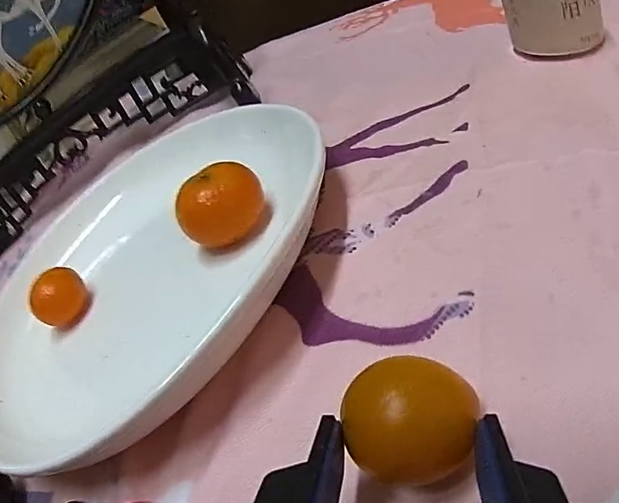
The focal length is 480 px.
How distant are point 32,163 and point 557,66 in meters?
0.491

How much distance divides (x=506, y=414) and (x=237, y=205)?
0.156 meters

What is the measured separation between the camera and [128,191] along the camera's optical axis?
0.350 meters

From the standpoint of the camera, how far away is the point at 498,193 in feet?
0.634

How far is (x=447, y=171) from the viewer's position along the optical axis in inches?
8.58

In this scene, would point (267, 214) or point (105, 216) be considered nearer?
point (267, 214)

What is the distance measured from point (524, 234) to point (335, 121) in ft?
0.566

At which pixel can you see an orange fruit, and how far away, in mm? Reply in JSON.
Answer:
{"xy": [409, 417], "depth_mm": 109}

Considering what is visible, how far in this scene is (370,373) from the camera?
12.1cm

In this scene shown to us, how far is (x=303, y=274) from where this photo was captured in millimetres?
214

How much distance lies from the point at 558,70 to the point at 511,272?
0.165 meters

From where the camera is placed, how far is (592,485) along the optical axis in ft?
0.324

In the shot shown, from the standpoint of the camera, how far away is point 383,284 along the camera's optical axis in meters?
0.187

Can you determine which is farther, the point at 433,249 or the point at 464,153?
the point at 464,153

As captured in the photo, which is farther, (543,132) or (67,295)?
(67,295)

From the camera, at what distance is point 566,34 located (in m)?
0.247

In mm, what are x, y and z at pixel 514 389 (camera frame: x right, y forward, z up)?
(60, 131, -41)

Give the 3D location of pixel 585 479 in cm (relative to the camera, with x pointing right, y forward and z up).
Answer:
(7.1, 10.1, -6.0)
